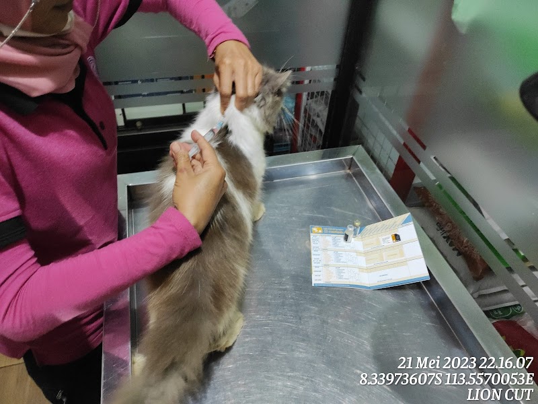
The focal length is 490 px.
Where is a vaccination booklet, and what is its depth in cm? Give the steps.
Location: (368, 255)
Edges: (311, 258), (421, 252)
Size in pixels = √((421 - 311)² + (258 - 252)²) = 110 px
Actual size ≈ 18.3 cm
Depth = focal length · actual size / size in pixels = 490 · 18.3 / 110 = 81.5 cm
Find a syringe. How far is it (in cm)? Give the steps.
Location: (206, 137)
Edges: (189, 155), (223, 120)
Size in pixels = √((223 - 189)² + (155 - 120)²) = 49 px
Actual size ≈ 7.8 cm
Depth = focal length · actual size / size in pixels = 490 · 7.8 / 49 = 78.0 cm
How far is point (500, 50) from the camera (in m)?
0.645
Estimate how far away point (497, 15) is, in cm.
64.1
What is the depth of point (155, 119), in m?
0.999
